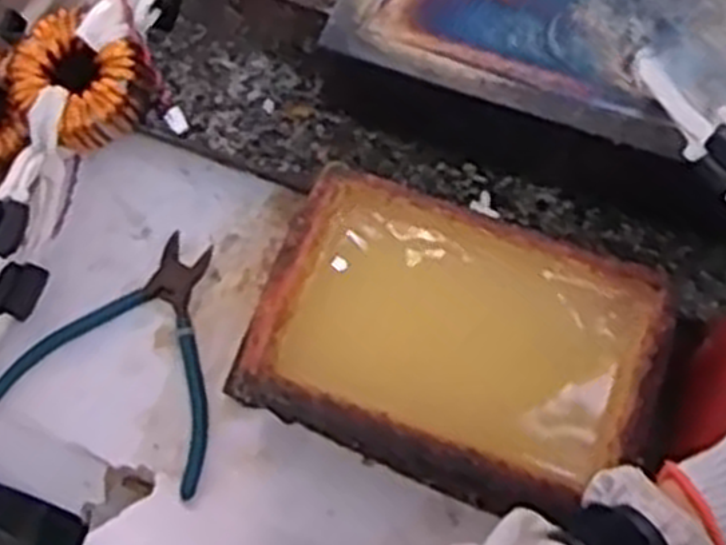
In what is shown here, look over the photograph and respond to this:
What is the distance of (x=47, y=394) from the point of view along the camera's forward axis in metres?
0.603

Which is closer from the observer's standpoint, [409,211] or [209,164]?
[409,211]

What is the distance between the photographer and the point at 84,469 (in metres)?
0.596

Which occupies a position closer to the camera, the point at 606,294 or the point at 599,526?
the point at 599,526

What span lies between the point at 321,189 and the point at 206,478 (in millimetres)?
170

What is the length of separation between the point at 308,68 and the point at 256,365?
0.227m

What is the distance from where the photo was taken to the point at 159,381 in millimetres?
606

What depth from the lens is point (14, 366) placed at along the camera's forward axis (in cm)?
59.6

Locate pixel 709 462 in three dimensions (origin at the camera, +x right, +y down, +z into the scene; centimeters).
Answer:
(14.2, 7.8, 44.4)

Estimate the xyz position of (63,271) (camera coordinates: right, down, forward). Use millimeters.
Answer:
(-177, 0, 627)

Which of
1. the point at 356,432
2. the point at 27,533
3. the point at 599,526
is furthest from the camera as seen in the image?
the point at 27,533

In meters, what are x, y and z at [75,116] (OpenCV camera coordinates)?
(-0.163, -0.089, 0.604)

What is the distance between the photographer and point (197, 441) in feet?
1.919

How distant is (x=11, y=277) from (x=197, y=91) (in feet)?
0.550

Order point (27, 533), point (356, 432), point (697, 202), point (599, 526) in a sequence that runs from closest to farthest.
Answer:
point (599, 526), point (356, 432), point (697, 202), point (27, 533)

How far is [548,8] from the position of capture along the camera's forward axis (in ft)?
1.986

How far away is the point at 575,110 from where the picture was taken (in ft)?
1.912

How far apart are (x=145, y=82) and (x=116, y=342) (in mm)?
152

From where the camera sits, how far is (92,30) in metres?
0.608

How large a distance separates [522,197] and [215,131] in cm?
19.3

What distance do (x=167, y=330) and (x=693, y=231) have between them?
0.312 metres

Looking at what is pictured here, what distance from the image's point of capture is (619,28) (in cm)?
60.0
